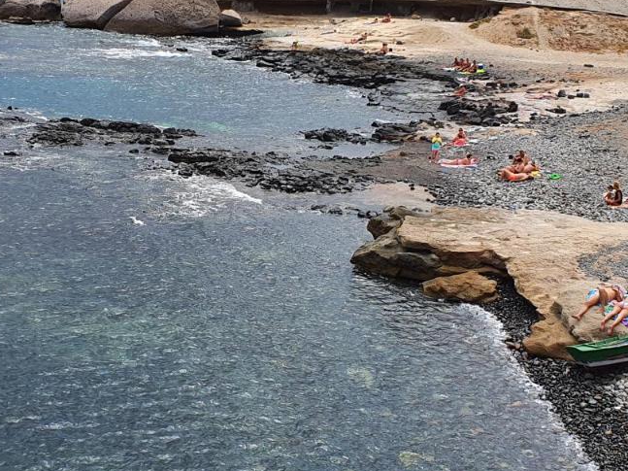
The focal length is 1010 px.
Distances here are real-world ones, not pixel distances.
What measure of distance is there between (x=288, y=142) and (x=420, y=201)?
9752 millimetres

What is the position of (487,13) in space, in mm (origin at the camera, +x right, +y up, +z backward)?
(12499, 16040, -72836)

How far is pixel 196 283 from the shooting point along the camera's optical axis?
24081 millimetres

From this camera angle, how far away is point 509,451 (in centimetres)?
1781

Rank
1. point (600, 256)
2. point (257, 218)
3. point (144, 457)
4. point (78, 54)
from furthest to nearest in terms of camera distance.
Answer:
point (78, 54) > point (257, 218) > point (600, 256) > point (144, 457)

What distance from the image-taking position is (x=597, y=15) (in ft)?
223

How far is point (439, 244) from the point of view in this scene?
84.1 feet

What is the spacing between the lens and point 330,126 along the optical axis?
43286 millimetres

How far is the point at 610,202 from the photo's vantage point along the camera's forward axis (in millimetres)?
30434

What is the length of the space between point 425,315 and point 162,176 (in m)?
13.0

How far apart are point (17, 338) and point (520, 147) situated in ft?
78.8

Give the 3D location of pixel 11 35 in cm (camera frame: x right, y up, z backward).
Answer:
(-2025, 1337, -6567)

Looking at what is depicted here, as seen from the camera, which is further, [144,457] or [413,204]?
[413,204]

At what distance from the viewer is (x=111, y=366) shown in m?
19.5

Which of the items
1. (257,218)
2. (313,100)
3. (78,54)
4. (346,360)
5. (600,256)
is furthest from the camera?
(78,54)

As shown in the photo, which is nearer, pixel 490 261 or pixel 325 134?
pixel 490 261

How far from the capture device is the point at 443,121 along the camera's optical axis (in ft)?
146

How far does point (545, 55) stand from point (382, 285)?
133ft

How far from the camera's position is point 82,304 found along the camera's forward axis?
2228 centimetres

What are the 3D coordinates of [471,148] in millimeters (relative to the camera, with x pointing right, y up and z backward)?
(6043, 3382, -39148)

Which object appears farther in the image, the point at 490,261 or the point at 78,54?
the point at 78,54

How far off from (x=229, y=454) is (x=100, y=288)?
7.70 metres

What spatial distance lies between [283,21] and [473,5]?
47.4 ft
